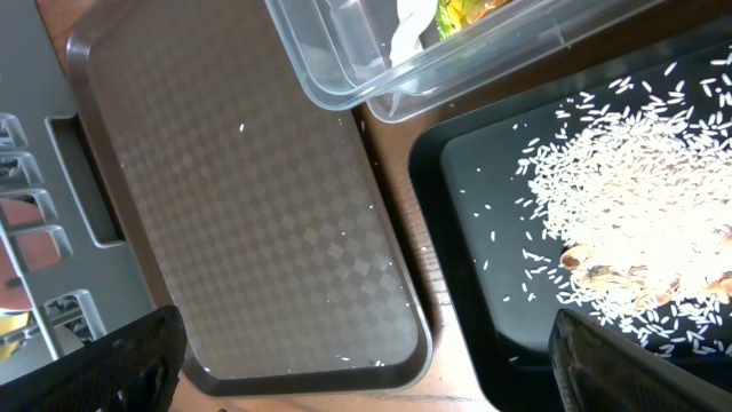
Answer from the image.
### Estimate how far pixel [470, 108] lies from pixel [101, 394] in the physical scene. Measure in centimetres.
22.2 centimetres

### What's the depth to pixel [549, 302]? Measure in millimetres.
235 millimetres

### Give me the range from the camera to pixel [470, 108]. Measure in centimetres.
23.1 centimetres

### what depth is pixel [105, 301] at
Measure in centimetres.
37.5 centimetres

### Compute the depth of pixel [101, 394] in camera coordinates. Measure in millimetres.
67 millimetres

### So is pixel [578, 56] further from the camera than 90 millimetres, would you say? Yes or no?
yes

